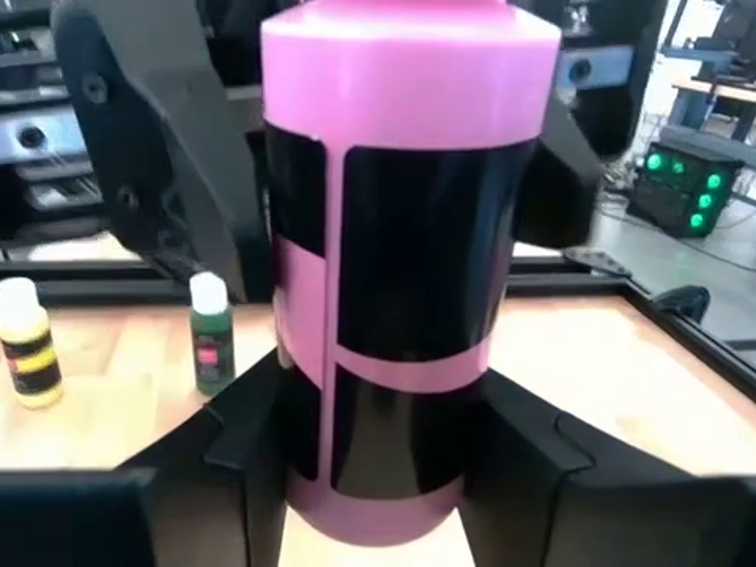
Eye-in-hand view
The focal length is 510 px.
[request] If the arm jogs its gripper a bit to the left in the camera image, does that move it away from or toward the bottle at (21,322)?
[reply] toward
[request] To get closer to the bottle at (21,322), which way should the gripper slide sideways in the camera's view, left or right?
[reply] left
